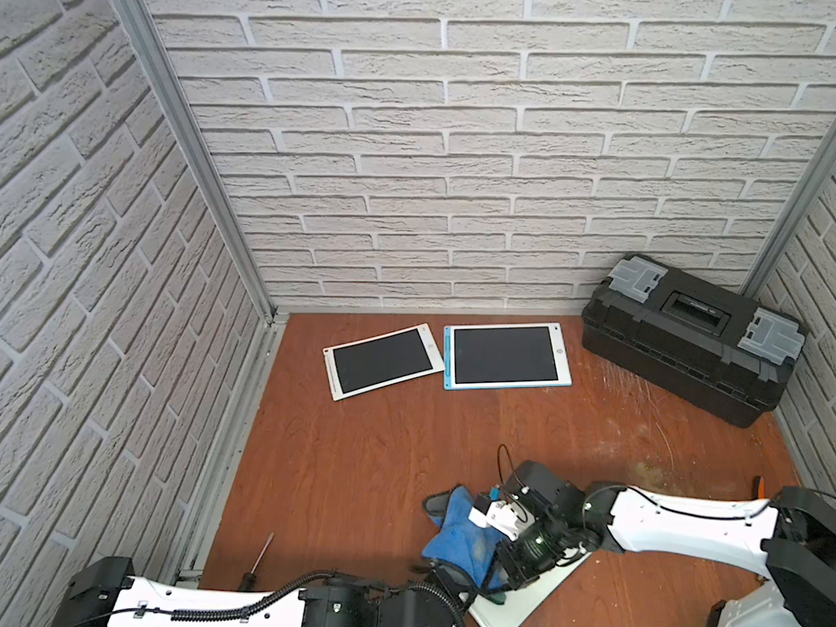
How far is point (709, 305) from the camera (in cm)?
100.8
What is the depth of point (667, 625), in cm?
79.7
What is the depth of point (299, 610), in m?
0.540
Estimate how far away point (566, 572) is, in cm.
82.0
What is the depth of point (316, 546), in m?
0.872
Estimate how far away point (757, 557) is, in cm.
46.2
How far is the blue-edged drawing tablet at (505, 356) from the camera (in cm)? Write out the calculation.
Edge pixels: (442, 357), (568, 354)
Real span ≈ 29.2 cm
Span in the image = √((568 - 442)² + (357 - 354)²) = 126 px
Focal length ≈ 490 px
Distance = focal length × real span / span in the image = 490 × 29.2 / 126 = 113.6 cm
